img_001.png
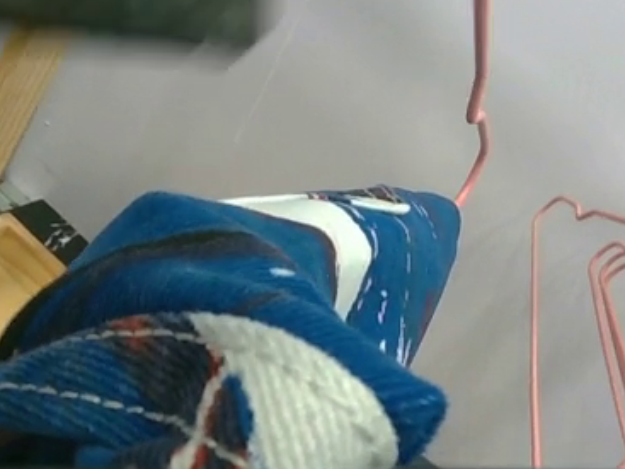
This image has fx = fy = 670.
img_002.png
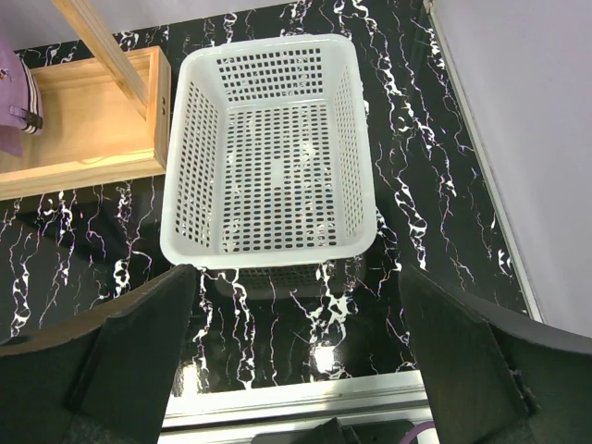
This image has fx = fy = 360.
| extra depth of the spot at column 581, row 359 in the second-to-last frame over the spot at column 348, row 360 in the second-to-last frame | 22.7 inches |
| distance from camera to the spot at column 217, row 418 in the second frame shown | 18.2 inches |
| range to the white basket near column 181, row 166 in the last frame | 19.6 inches |
